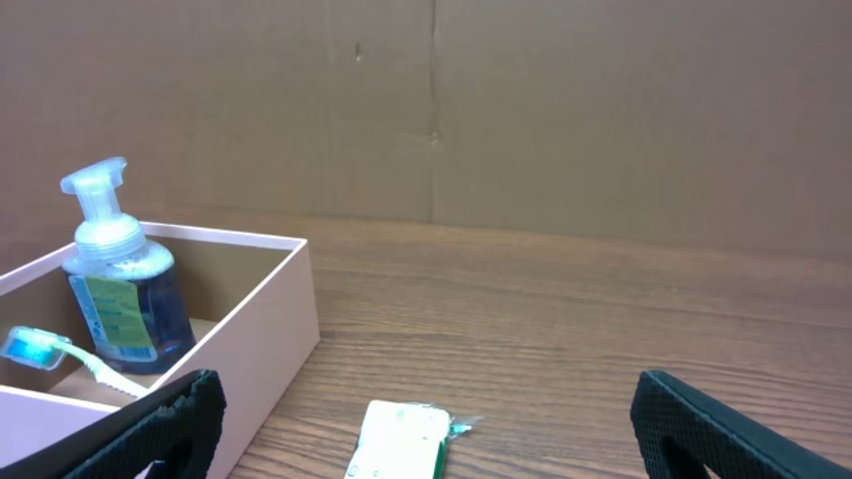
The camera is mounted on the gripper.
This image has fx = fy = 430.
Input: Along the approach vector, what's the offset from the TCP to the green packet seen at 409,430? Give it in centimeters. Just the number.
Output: 13.2
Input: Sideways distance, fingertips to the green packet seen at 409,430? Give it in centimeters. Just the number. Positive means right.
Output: -0.9
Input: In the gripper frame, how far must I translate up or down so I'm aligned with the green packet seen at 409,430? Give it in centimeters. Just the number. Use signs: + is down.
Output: 16.0
